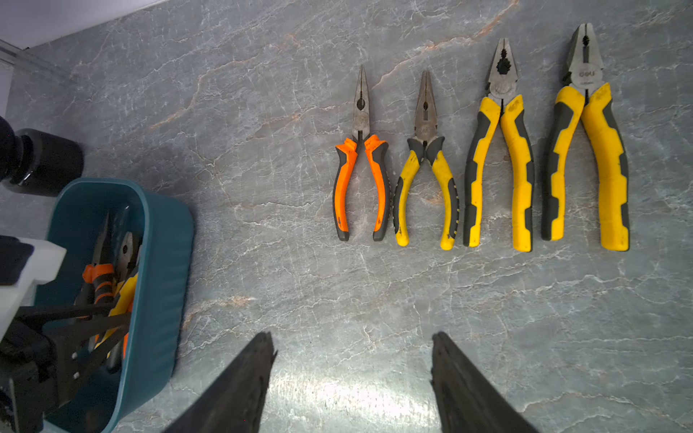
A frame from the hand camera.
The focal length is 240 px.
In the camera's view, which way, right or left, should the yellow-handled pliers near (501, 107) be pushed to move it toward the gripper?
left

To approach the yellow-handled pliers near (501, 107) from its side facing toward the gripper, should you come in from the right or left, in the camera's view?
left

